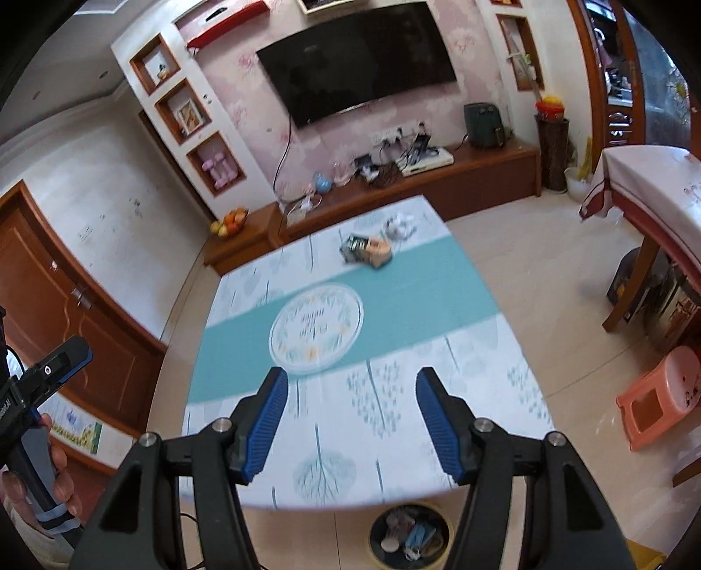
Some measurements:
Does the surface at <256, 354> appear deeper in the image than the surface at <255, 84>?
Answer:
Nope
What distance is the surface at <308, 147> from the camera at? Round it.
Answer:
1.53 meters
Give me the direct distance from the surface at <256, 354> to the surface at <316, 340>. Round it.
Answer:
0.14 meters
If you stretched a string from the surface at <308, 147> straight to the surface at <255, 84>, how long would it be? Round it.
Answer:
0.58 meters
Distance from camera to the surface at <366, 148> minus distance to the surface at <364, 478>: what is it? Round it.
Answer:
1.27 meters
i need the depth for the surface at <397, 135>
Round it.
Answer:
1.50 meters
